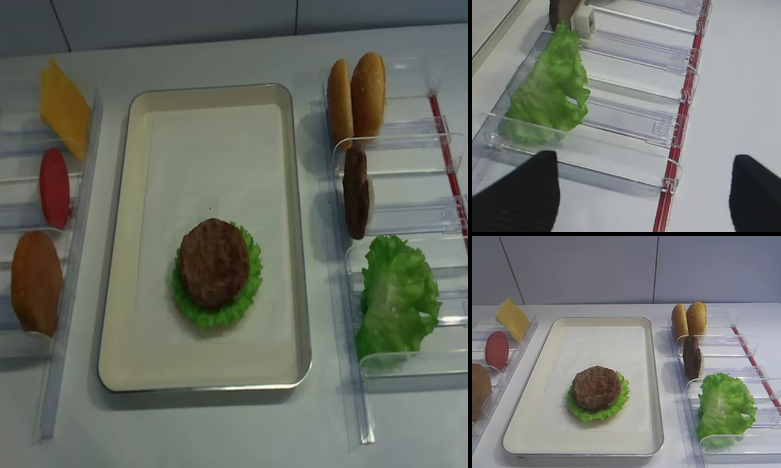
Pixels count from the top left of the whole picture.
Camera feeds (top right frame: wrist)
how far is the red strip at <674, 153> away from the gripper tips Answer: Around 20.3 cm.
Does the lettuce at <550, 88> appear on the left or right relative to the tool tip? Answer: Left.
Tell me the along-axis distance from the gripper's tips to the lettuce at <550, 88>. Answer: Around 16.0 cm.
